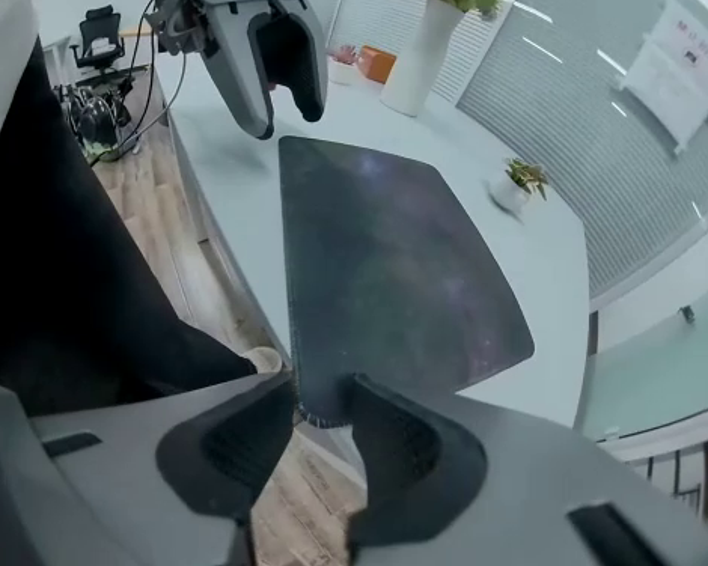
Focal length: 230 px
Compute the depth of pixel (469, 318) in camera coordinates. 166 millimetres, roughly.
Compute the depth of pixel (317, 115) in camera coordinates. 172 millimetres, roughly.
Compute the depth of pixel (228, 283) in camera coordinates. 862 millimetres, roughly.
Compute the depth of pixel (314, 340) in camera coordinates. 118 millimetres, roughly.
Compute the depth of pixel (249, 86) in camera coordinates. 105 millimetres, roughly.
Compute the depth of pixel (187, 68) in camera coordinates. 244 millimetres, roughly.
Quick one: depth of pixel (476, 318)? 169 millimetres.
